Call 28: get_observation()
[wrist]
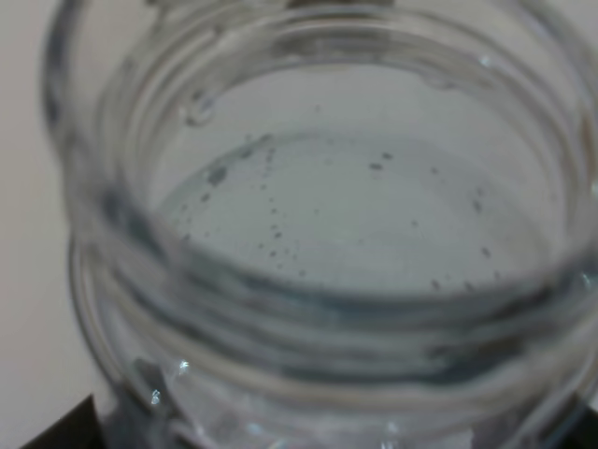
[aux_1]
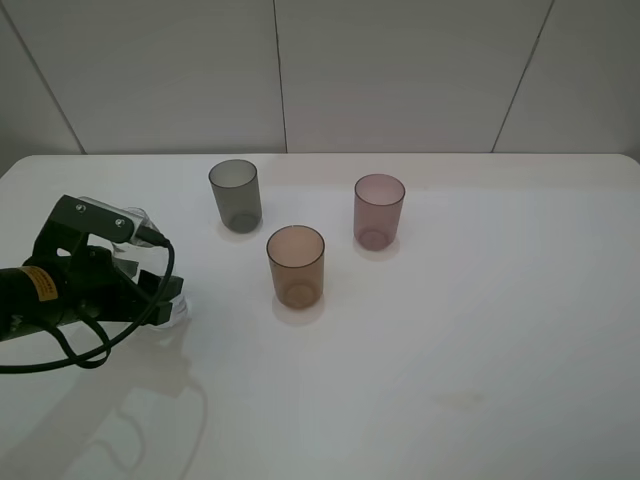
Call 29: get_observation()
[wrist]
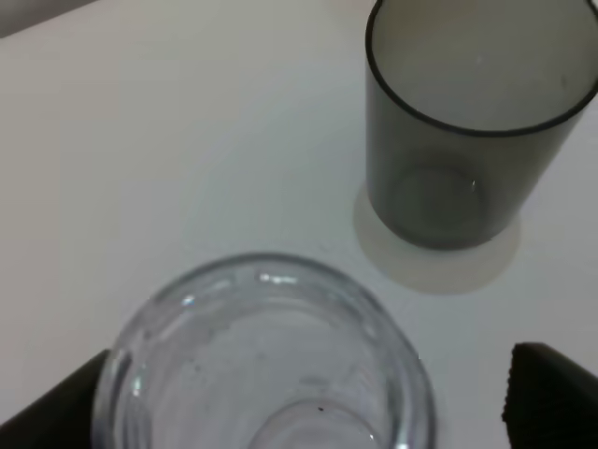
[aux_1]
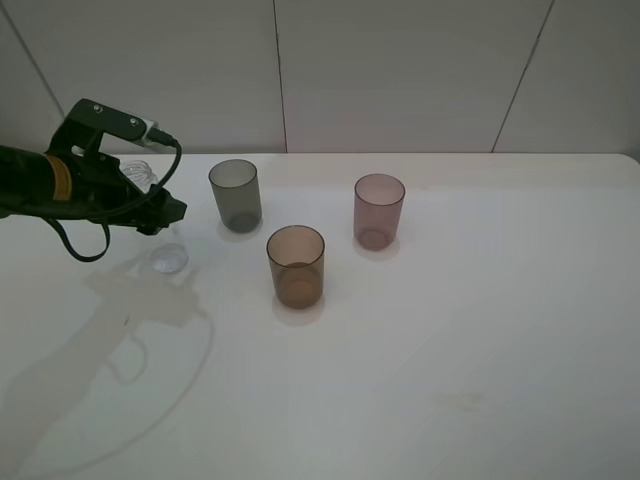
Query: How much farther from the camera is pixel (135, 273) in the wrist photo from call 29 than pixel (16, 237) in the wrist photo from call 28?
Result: 2.7 centimeters
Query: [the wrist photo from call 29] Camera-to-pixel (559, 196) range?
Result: 21.4 centimeters
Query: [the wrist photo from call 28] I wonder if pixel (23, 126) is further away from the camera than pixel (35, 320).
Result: yes
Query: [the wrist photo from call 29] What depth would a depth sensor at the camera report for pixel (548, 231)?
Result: 20.8 centimeters
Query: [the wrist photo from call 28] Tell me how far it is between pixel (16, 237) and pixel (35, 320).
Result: 3.0 centimeters
